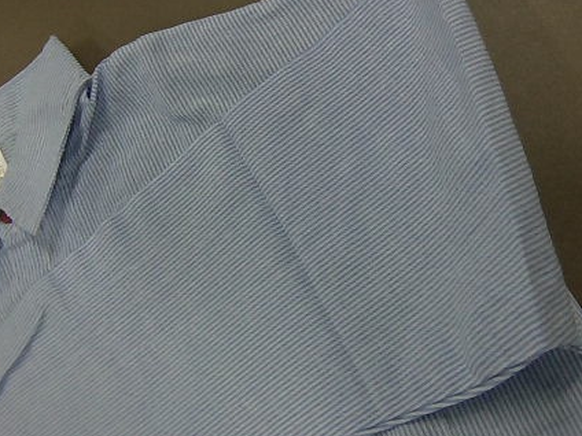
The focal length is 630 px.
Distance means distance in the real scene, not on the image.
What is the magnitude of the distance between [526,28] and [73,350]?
30.2 cm

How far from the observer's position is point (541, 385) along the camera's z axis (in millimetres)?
278

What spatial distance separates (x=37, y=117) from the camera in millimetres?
397

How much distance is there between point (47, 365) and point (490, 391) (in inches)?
9.83

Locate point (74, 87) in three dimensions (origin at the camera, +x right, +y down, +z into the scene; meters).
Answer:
(-0.128, -0.078, 0.381)

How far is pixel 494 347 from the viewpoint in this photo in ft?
0.85

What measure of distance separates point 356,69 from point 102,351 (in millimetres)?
211

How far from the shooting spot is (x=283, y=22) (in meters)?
0.35

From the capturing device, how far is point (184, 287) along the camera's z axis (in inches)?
13.92

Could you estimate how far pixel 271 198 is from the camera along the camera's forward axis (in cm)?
33.8

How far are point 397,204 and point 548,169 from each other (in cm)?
7.3

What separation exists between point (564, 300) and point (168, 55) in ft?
0.83

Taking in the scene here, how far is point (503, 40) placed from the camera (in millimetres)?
304

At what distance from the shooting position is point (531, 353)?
24.4cm

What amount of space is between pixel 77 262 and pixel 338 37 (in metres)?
0.20

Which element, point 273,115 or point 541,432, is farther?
point 273,115

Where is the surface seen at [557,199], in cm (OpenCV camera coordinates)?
(12.3, -0.8, 28.6)

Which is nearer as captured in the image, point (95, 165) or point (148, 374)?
point (148, 374)

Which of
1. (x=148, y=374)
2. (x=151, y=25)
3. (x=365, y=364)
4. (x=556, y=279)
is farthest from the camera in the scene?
(x=151, y=25)

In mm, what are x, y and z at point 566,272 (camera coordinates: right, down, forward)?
(124, 25, 282)

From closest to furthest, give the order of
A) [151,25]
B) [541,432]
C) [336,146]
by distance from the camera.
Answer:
[541,432] < [336,146] < [151,25]

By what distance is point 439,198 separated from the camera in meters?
0.29

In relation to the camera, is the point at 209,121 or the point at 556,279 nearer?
the point at 556,279
